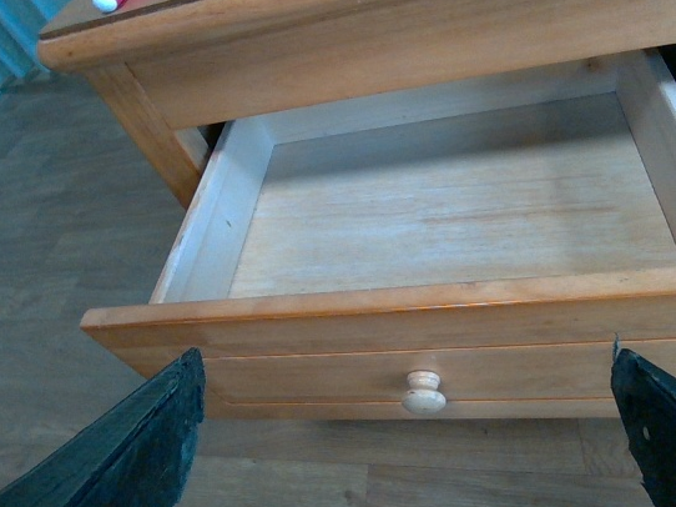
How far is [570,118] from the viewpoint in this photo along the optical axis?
16.98 inches

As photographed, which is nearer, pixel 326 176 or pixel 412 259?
pixel 412 259

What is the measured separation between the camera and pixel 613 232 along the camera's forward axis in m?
0.351

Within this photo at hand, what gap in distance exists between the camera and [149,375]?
12.96 inches

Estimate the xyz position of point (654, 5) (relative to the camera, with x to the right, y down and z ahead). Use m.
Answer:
(0.181, -0.142, 0.273)

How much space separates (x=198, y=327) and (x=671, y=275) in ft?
0.758

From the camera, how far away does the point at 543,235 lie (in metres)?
0.367

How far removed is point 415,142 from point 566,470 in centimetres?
38.9

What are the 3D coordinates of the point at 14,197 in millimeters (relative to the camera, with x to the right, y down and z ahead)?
(-832, -143, 1298)

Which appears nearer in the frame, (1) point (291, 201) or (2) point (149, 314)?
(2) point (149, 314)

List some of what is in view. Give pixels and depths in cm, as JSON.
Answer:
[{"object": "drawer", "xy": [457, 306], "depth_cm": 22.8}]

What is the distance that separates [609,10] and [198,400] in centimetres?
30.8

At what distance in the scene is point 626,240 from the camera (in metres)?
0.344

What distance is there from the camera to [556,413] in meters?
0.309

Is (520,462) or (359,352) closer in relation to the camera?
(359,352)

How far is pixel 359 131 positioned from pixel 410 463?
388 mm

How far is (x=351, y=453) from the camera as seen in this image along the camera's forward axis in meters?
0.618

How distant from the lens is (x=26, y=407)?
83.0 cm
